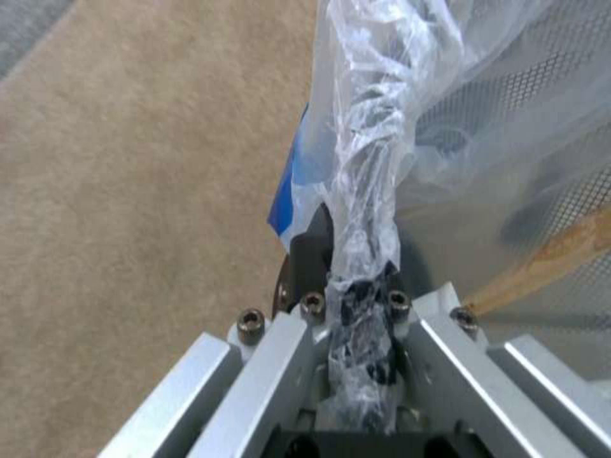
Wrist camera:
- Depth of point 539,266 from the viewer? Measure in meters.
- 0.202 meters
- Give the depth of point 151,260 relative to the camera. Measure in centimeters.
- 39.5 centimeters
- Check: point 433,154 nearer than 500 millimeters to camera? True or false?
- True
